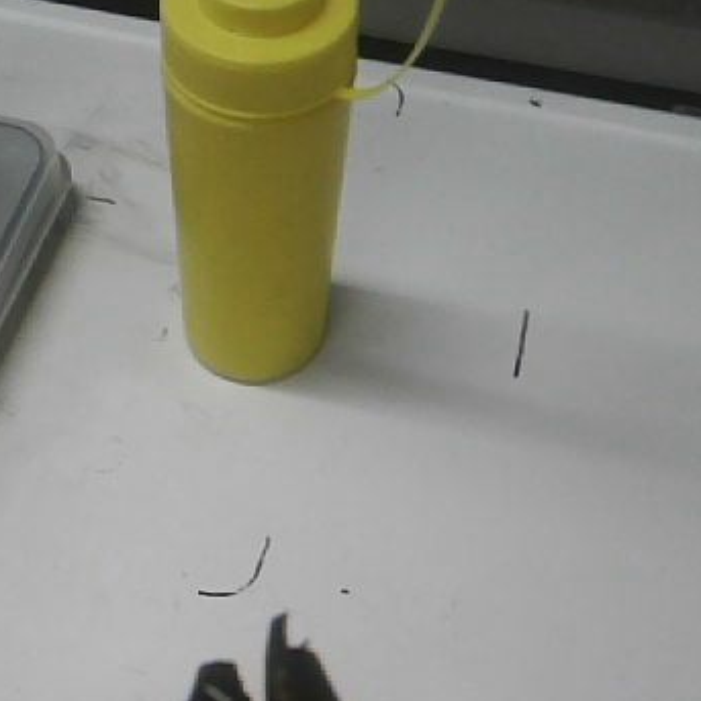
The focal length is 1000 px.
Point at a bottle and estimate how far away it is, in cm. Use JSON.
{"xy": [260, 66], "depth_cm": 29.2}
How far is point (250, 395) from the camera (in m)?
0.432
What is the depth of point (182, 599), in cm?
38.6
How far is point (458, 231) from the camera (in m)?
0.482
